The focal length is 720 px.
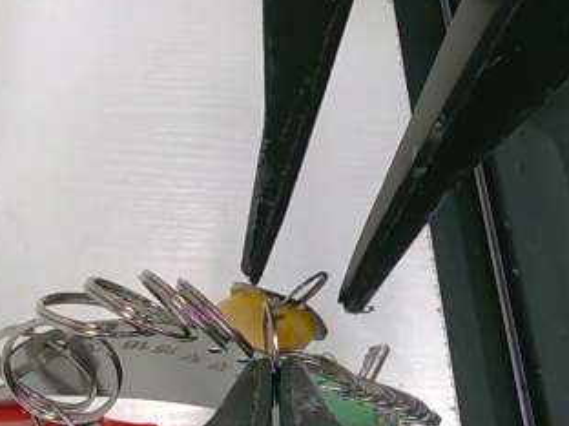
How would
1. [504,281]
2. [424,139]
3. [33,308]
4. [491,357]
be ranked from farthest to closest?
[504,281], [491,357], [33,308], [424,139]

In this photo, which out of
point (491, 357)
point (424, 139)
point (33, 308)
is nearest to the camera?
point (424, 139)

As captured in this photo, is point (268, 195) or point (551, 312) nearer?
point (268, 195)

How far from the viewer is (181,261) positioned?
30.7 centimetres

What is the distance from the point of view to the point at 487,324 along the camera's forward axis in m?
0.319

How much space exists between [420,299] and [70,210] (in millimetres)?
158

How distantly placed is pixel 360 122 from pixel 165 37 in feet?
0.353

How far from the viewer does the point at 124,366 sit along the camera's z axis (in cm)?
15.1

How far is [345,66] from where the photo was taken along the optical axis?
38.0cm

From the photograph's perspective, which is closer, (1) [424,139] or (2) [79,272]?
(1) [424,139]

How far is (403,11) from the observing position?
1.345ft

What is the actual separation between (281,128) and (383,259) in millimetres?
35

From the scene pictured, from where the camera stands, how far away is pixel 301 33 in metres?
0.125

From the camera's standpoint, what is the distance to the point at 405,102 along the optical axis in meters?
0.374

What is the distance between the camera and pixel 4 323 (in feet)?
0.923

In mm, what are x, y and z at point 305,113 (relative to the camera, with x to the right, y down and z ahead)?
(4, -18, 134)

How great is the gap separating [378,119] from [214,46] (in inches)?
3.58

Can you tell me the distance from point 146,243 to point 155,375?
16.1 cm

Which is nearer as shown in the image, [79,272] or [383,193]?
[383,193]

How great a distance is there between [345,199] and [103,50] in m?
0.141

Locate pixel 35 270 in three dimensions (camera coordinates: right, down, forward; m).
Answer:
(-0.103, 0.024, 0.295)

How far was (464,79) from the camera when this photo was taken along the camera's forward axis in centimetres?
12.4

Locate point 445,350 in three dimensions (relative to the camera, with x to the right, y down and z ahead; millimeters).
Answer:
(69, 59, 303)
